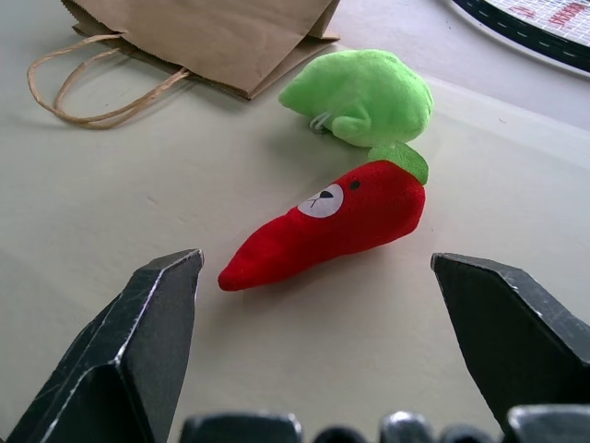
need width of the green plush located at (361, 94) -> Roughly 7.9 cm.
